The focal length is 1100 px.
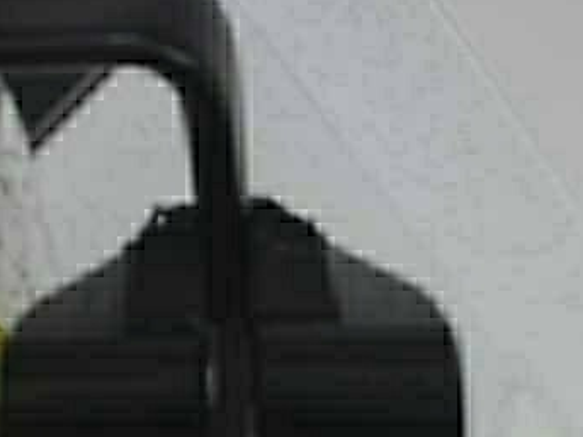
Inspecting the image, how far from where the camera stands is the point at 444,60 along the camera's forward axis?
0.574 meters

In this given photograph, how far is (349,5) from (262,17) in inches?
2.05

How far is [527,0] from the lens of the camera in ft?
1.778

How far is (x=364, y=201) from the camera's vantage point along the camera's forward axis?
2.088 feet

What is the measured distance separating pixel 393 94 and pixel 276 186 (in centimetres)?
9.2

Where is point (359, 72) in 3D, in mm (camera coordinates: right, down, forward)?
(37, -80, 596)

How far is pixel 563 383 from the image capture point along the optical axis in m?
0.648

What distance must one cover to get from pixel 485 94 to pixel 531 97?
24 mm

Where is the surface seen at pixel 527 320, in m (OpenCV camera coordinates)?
(0.136, 0.058, 0.635)

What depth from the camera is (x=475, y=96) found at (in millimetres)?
578

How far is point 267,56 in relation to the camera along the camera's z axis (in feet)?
2.009

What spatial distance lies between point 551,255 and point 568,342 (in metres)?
0.057

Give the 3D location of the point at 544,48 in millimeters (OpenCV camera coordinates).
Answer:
(129, -86, 551)

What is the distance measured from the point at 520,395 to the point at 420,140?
173mm

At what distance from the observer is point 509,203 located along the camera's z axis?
1.977 feet

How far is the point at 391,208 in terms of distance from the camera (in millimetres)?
632

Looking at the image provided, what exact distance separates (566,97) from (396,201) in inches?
4.67

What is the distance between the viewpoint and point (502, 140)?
585 mm
